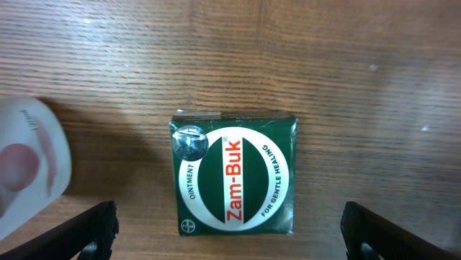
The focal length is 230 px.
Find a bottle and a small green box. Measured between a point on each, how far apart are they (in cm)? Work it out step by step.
Bottle: at (36, 168), depth ~ 11.3 cm
Small green box: at (234, 148), depth ~ 11.4 cm
Offset across the image ~ 9.7 cm
Depth offset = 11.4 - 11.3 = 0.1 cm
Total distance = sqrt(offset across the image**2 + depth offset**2) = sqrt(9.7**2 + 0.1**2) = 9.7 cm
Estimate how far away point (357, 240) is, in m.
0.084
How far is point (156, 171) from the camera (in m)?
0.144
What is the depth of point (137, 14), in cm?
12.3
